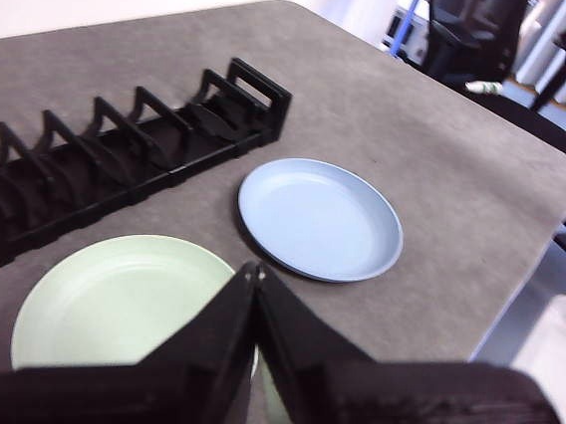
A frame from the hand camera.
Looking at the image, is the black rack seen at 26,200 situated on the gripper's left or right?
left
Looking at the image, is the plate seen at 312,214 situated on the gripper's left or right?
right
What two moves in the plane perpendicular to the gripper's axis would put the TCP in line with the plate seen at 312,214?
right by 0.072m; down by 0.160m
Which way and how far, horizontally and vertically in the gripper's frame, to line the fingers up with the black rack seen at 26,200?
left by 0.228m; down by 0.101m
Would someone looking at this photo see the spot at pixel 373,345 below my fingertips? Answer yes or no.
yes
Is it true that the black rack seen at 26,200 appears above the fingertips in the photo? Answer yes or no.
yes
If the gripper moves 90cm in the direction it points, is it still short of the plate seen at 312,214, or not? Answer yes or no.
no
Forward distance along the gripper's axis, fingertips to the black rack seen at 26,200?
0.306m
